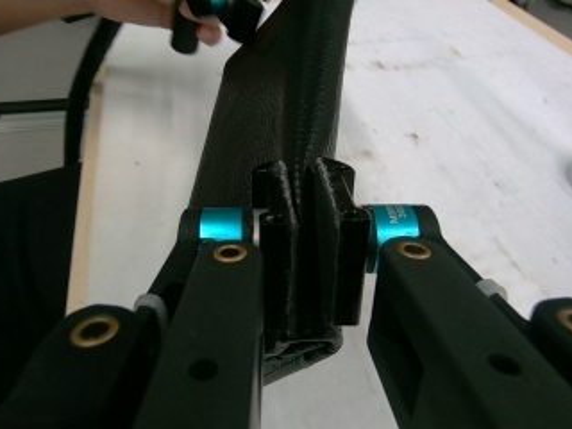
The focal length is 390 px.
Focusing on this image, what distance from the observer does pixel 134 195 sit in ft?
0.886

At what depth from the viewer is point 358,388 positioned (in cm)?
19.4

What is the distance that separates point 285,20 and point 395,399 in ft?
0.494

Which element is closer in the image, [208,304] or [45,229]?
[208,304]

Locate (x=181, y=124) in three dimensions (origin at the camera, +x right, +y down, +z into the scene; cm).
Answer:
(-8.9, -7.7, 32.6)

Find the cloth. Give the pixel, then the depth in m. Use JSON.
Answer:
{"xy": [283, 115], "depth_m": 0.131}

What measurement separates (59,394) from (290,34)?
0.484 ft

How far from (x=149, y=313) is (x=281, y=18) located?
0.148m

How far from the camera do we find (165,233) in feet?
0.819

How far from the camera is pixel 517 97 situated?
38.5 cm

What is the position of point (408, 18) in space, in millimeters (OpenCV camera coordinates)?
(155, -248, 498)

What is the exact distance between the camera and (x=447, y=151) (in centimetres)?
32.3

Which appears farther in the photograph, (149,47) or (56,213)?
(149,47)

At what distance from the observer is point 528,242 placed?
264 mm

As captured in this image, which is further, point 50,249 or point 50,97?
point 50,97

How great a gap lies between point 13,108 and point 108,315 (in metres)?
1.547

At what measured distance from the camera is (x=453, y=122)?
350 mm

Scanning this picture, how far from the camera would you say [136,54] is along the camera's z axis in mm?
402
